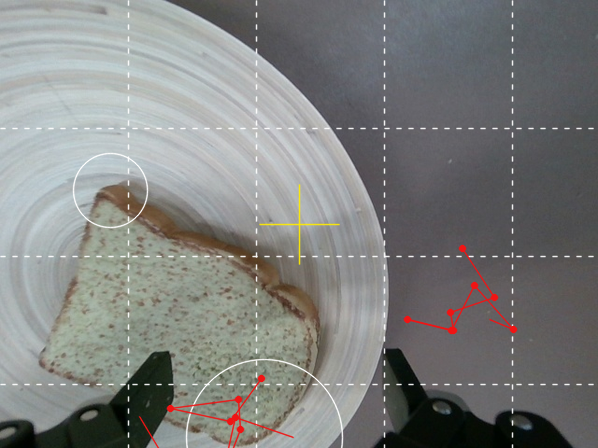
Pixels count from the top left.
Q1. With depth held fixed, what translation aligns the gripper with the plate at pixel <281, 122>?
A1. Right 0.2 cm; up 10.6 cm

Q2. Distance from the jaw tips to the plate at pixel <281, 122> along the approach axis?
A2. Roughly 1.2 cm

